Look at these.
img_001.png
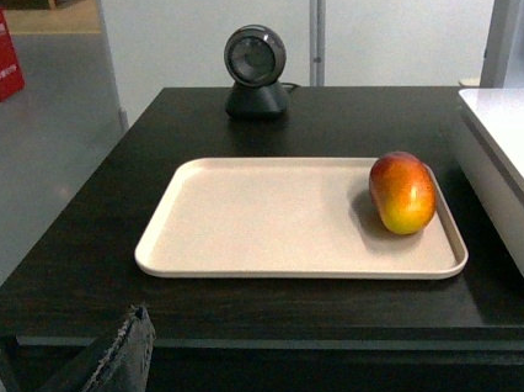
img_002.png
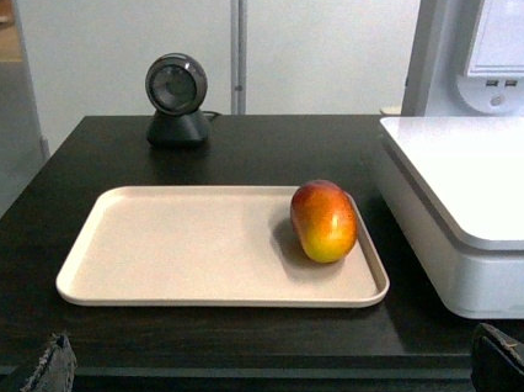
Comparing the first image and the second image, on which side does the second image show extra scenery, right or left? Right
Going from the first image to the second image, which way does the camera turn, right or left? Right
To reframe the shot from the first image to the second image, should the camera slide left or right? Right
